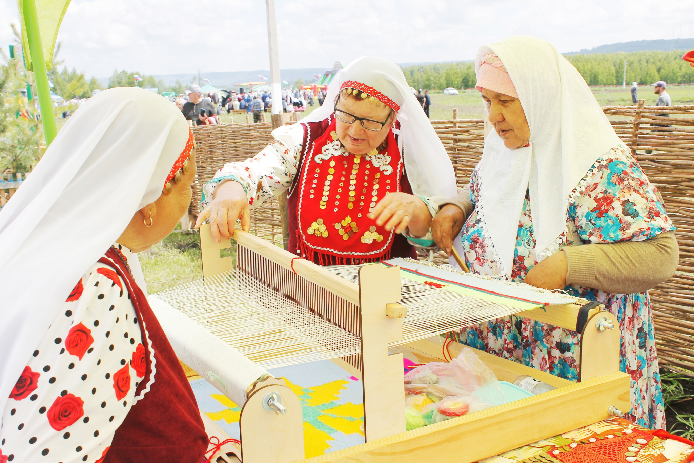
Prompt: Depth reading at the embroidered bib? Answer in a sentence.
Response: The distance between the camera and the embroidered bib comes out to 2.18 meters.

Prompt: Which is the more faraway one, the spot at pixel (36,263) or the spot at pixel (542,158)? Answer in a sentence.
Response: Between the spot at pixel (542,158) and the spot at pixel (36,263), the one that lies farther from the camera is the spot at pixel (542,158).

Prompt: In the actual world, the red beaded headband at (180,162) is how far from the embroidered bib at (345,198)? Answer in a sentence.
Response: Measured point to point, the red beaded headband at (180,162) and the embroidered bib at (345,198) are 0.85 meters apart.

Prompt: How far into the scene is the red beaded headband at (180,162), counting from the camera? Answer in a sentence.
Response: From the lens, the red beaded headband at (180,162) is about 1.39 meters away.

Prompt: Quick sanity check: the spot at pixel (131,157) more than 2.2 meters out from the camera? True or false?
Response: false

Prompt: how far away is the spot at pixel (542,158) from the spot at pixel (74,170)
Answer in a sentence.
Response: The 3D distance between the spot at pixel (74,170) and the spot at pixel (542,158) comes to 1.14 meters.

Prompt: More than 2 meters between the camera and the spot at pixel (74,170)? True or false?
Response: false

